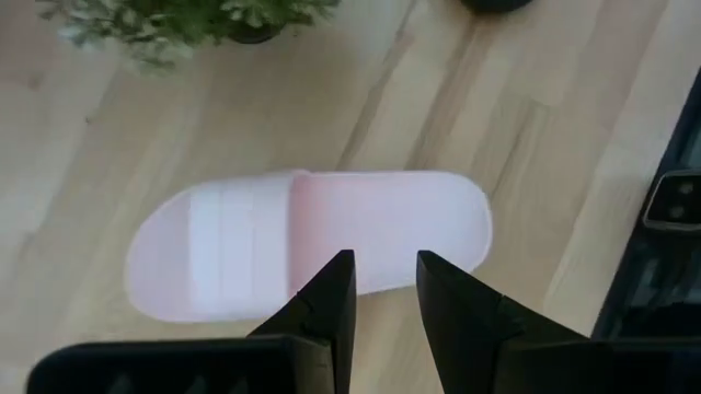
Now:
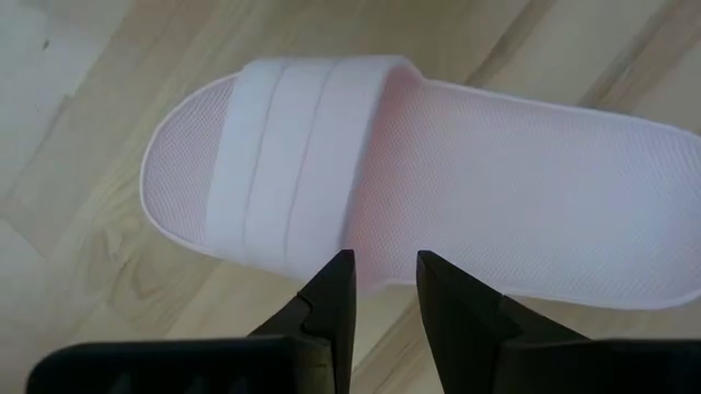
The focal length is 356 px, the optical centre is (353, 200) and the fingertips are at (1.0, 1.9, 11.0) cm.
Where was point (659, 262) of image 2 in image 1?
[465, 244]
